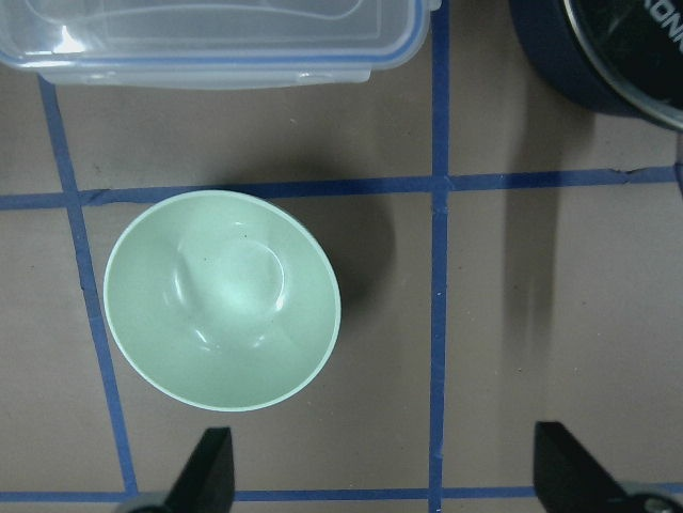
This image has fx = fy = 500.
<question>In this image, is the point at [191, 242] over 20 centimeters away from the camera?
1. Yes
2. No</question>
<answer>1.</answer>
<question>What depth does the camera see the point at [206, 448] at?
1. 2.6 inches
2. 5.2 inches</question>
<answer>2.</answer>
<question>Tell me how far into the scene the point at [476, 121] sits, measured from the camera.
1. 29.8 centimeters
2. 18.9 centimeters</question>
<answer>1.</answer>
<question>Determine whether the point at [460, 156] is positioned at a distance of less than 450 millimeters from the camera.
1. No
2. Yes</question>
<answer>2.</answer>
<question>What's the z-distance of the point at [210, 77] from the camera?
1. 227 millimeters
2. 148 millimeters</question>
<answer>1.</answer>
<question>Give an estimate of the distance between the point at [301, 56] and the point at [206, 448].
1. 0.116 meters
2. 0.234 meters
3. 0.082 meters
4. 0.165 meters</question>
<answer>4.</answer>
